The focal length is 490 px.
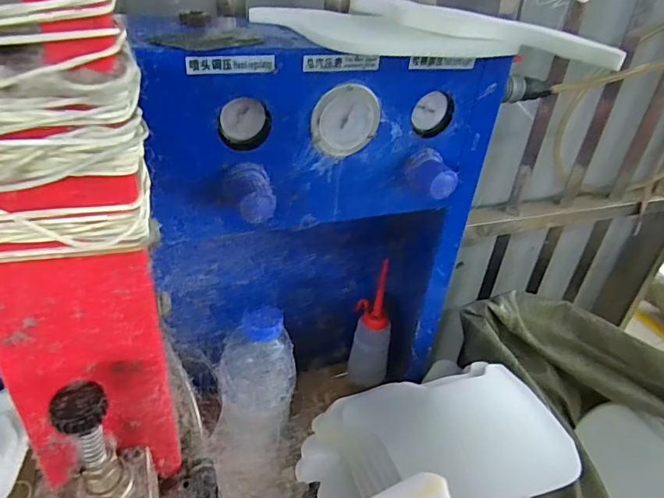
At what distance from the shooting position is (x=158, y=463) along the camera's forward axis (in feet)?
0.778

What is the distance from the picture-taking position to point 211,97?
342mm

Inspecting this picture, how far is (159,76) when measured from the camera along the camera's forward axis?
31.9 cm

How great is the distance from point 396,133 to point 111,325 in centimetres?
29.9

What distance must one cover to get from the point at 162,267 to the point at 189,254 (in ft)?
0.103

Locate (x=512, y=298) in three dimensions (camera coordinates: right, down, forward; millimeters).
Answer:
(233, 64, 642)

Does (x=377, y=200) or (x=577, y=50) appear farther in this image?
(x=377, y=200)

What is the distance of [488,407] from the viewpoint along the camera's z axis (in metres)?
0.507

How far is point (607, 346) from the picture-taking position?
60.4cm

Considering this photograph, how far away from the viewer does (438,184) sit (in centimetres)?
41.2

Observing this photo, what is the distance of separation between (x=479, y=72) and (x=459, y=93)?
2.2 cm

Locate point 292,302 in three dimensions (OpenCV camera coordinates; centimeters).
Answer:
(-5.0, 6.7, 61.2)

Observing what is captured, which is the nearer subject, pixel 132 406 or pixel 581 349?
pixel 132 406

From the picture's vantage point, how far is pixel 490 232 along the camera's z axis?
954 mm

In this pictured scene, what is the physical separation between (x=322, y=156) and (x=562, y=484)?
0.387 m

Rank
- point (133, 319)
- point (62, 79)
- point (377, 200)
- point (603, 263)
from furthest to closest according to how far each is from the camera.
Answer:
point (603, 263) > point (377, 200) > point (133, 319) > point (62, 79)

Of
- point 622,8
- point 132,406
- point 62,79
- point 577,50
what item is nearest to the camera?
point 62,79

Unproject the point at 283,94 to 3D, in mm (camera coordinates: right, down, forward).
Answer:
(-36, -115, 359)

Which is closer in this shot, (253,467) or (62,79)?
(62,79)

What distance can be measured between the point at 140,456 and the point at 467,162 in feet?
1.203

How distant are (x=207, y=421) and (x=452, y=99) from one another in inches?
17.96

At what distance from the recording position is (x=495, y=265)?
0.761m

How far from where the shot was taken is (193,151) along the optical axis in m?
0.356
